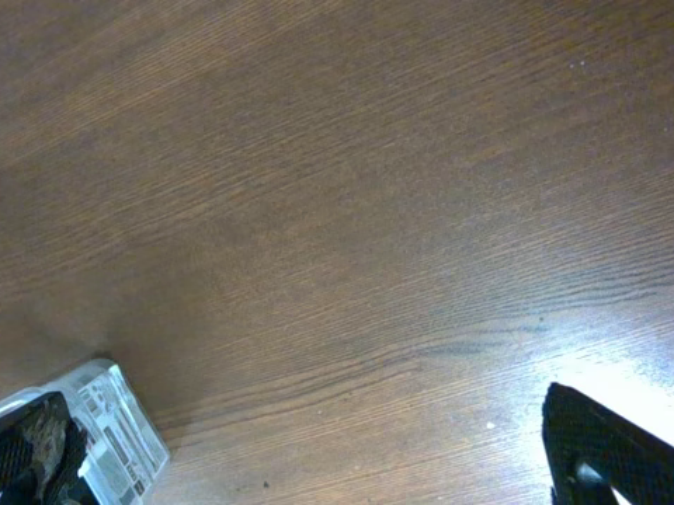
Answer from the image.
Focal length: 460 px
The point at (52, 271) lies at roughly 0.36 m from the camera.
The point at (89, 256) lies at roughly 0.36 m from the camera.
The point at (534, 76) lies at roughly 0.33 m from the camera.
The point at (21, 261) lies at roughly 0.36 m from the camera.
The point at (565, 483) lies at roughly 0.09 m from the camera.
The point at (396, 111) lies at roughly 0.34 m from the camera.
